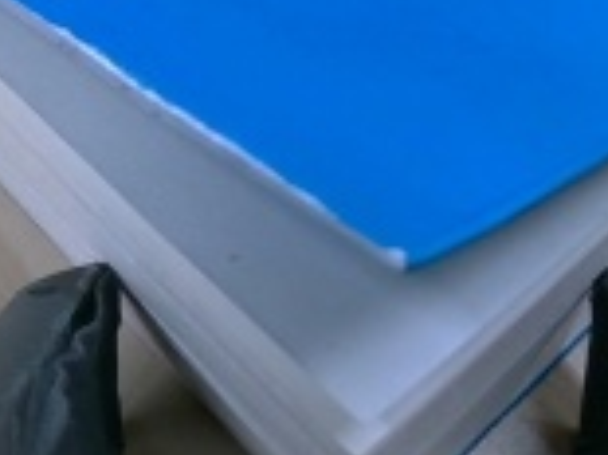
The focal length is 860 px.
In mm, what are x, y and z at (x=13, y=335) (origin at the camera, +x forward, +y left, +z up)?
(75, 26, -10)

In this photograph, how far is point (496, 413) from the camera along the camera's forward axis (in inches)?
4.19

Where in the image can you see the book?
(390,1)

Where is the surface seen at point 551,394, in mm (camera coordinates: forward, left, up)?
(111, -32, -22)

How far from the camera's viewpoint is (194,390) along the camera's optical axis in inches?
4.29

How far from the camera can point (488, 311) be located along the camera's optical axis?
0.214 ft

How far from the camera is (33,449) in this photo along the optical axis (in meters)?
0.068

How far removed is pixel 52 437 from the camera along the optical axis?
0.071 metres

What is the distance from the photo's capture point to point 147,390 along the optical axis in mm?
111

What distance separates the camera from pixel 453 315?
0.065 meters

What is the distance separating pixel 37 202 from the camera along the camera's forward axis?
10.2 centimetres
